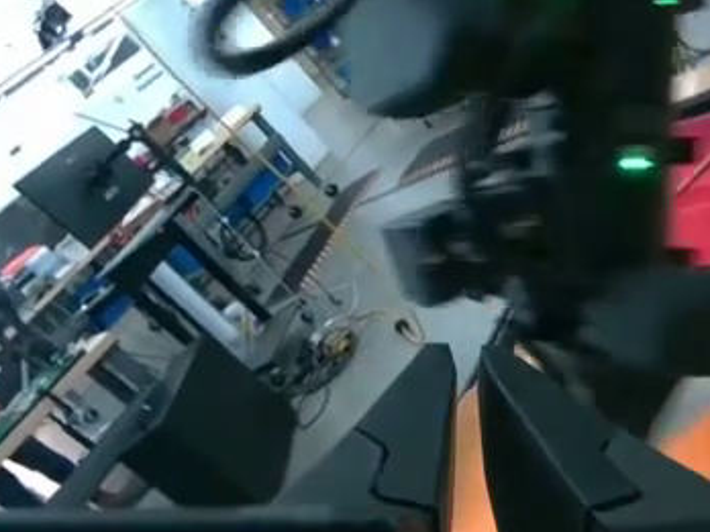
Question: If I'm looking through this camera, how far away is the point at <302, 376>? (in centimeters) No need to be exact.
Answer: 329 cm

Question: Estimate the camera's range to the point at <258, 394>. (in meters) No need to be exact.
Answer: 2.90 m

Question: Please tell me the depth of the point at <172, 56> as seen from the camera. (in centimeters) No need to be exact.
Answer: 498 cm

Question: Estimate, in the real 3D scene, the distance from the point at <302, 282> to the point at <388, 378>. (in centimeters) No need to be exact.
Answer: 175 cm

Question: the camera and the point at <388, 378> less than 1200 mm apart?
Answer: no

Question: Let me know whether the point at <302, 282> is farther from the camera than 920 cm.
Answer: no

